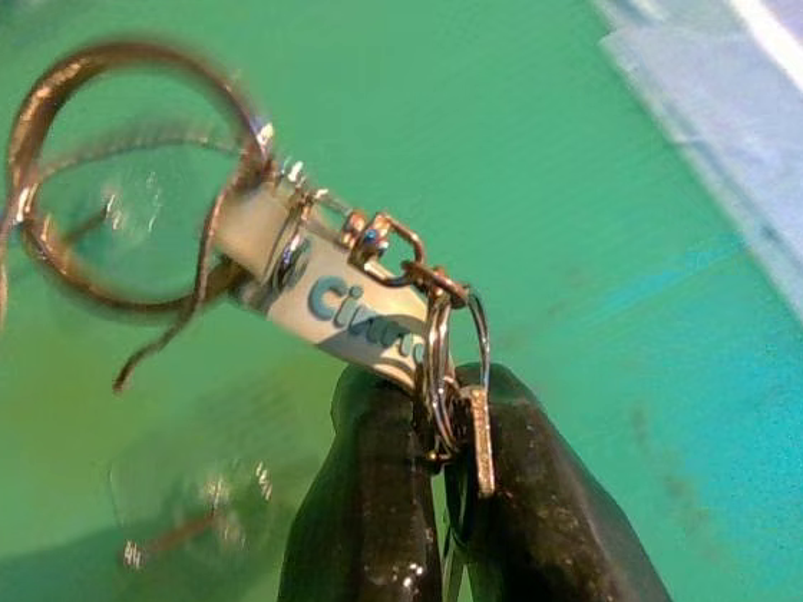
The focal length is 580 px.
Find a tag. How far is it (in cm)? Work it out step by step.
Pixel: (306, 287)
Opposite edges: (221, 211), (415, 367)
Size in pixels = sqrt((415 - 221)**2 + (367 - 211)**2) = 249 px
Physical size ~ 3.5 cm
Depth = focal length * physical size / size in pixels = 580 * 3.5 / 249 = 8.2 cm
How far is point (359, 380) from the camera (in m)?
0.09
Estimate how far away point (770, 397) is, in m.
0.11
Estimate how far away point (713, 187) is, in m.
0.13
